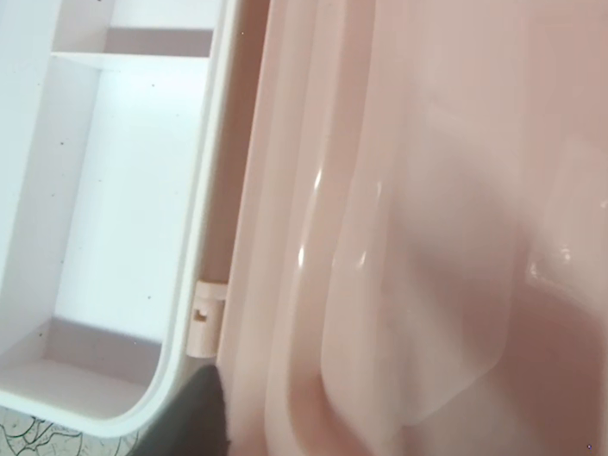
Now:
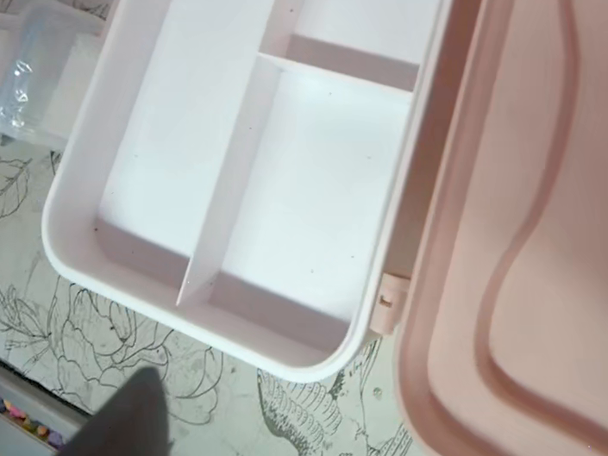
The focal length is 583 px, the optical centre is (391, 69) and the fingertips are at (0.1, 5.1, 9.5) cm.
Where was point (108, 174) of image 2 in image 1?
out of view
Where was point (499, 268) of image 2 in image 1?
[316, 248]
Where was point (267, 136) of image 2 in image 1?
[91, 148]
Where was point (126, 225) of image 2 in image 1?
out of view
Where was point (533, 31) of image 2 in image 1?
out of view
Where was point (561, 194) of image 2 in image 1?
[375, 140]
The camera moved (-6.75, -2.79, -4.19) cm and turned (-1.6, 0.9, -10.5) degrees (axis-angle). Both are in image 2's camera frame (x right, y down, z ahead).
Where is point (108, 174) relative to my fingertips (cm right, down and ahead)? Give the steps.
Match in image 1: out of view, so can't triangulate
Estimated depth ≈ 28.6 cm
Right of the camera ≈ -13.9 cm
Down from the camera ≈ 4.8 cm
Offset = (right, down, depth) - fingertips = (-13.9, 4.8, 28.6) - (0.1, 5.1, 9.5) = (-14.0, -0.3, 19.1) cm
Between the fingers? no
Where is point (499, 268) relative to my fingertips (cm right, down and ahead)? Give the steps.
Match in image 1: (316, 248)
Lens distortion: small
With the camera's turn undone = (316, 248) rotated by (1.6, -0.9, 10.5) degrees = (278, 214)
Disparity in x = 278 - 499 = -221 px
Pixels from centre = 278 - 391 = -113 px
Depth = (focal length * move right - pixels from centre * move ahead) / disparity = (583 * (-6.75) - (-113) * (-4.19)) / (-221) = (-3935.25 - 473.47) / (-221) = -4408.72 / (-221) = 19.9 cm
Right of the camera ≈ 3.7 cm
Down from the camera ≈ 6.4 cm
Offset = (right, down, depth) - fingertips = (3.7, 6.4, 19.9) - (0.1, 5.1, 9.5) = (3.6, 1.3, 10.4) cm
Between the fingers? no
